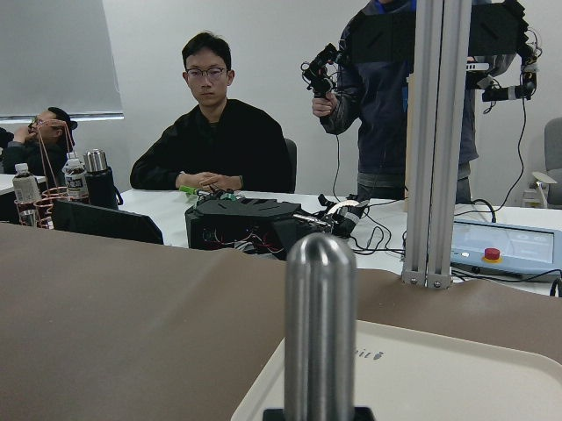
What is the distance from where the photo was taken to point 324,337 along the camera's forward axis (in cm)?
9.6

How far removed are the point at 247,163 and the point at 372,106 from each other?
528 millimetres

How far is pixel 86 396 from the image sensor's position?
1.457 feet

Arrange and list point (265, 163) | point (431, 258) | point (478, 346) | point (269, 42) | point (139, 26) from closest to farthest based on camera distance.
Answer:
point (478, 346) < point (431, 258) < point (265, 163) < point (269, 42) < point (139, 26)

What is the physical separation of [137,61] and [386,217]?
7.840 ft

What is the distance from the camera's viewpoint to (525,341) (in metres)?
0.481

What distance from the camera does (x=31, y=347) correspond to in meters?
0.530

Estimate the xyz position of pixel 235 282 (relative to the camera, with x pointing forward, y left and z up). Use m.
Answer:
(0.658, 0.075, -0.120)

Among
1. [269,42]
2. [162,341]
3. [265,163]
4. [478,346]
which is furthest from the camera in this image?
[269,42]

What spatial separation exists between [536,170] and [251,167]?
158.8cm

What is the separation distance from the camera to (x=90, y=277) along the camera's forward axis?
2.339 feet

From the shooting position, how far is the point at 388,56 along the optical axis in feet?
3.561

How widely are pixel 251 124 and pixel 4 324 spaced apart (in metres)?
1.200

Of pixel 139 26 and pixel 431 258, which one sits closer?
pixel 431 258

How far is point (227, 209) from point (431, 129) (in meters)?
0.545

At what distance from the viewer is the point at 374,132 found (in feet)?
5.004

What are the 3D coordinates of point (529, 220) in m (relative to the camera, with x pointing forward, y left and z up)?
(1.102, -0.674, -0.031)

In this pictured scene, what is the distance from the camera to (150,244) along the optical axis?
0.839 meters

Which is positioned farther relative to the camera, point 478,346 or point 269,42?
point 269,42

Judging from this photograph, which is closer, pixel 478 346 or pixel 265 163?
pixel 478 346

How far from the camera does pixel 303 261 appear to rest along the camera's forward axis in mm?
101

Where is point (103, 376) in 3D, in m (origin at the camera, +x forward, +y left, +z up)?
(0.471, 0.208, -0.195)

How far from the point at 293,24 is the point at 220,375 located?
2.361 meters
